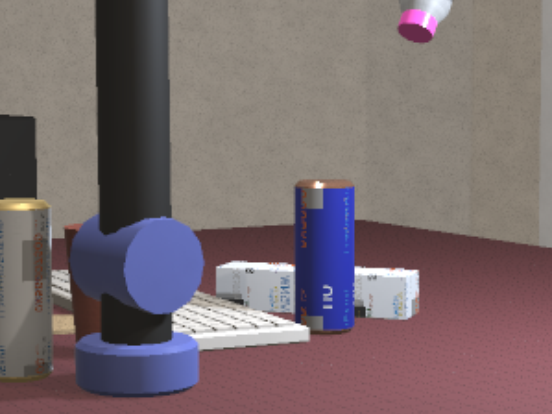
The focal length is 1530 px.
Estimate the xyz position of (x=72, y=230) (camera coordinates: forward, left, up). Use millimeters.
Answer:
(1218, 162, -18)

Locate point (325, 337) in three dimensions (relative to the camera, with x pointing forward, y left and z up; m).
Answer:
(1.338, -0.043, -0.113)

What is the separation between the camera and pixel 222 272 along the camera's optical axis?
4.877ft

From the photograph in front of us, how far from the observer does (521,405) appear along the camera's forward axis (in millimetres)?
1070

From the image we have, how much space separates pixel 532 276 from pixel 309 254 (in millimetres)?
471

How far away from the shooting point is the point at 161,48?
3.585 feet

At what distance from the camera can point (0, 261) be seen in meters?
1.13

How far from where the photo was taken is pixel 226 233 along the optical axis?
217.4 cm

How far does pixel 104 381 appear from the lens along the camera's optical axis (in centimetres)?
108.8

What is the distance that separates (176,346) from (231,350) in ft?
0.59

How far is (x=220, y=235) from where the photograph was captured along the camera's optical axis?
2150 mm

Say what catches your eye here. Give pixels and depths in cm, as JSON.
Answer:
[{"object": "box", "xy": [276, 289], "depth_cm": 146.9}, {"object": "can", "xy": [17, 291], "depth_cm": 112.8}]

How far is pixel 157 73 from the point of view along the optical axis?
1090mm
